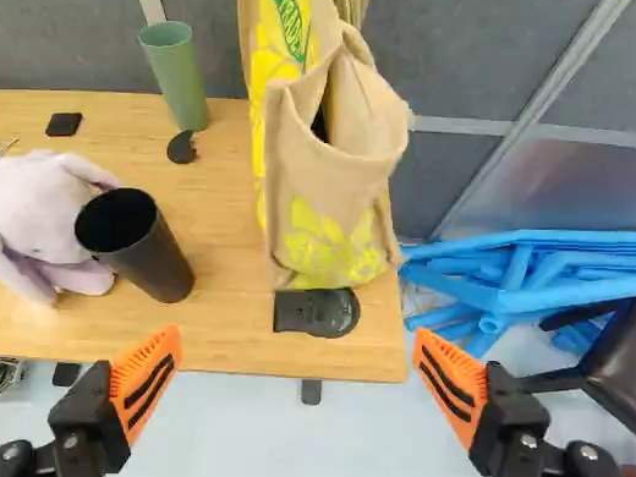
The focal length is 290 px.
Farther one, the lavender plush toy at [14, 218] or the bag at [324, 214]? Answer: lavender plush toy
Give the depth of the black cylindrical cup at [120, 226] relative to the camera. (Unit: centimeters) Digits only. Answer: 36.9
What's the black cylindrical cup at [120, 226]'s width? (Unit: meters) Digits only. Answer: 0.084
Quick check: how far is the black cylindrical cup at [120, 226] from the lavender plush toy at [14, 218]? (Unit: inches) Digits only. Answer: 4.1
